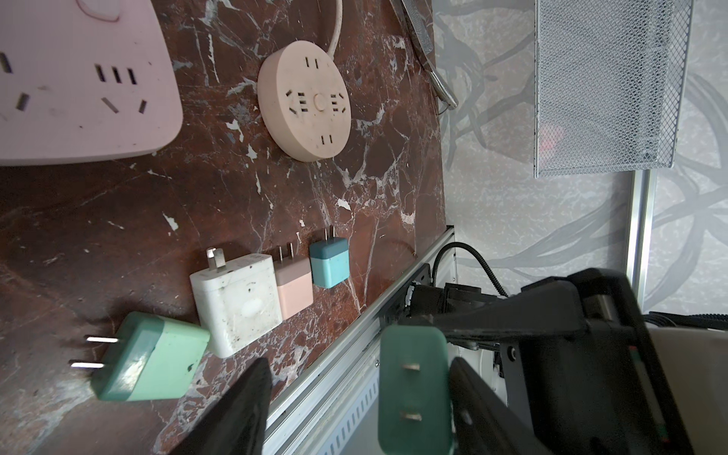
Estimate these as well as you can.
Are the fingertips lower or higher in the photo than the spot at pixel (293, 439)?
higher

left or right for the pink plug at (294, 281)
left

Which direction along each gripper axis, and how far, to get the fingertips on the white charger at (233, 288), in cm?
left 9.1, down 3.2 and forward 8.6

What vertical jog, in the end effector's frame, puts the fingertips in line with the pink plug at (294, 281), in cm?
down 6.0

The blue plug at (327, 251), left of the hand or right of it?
left

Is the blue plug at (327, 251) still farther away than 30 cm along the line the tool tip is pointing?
no

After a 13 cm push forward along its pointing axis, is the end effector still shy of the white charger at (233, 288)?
no

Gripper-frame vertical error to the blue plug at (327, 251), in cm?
down 5.7

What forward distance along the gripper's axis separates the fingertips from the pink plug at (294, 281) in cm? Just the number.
12.9

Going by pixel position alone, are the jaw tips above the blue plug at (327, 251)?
no

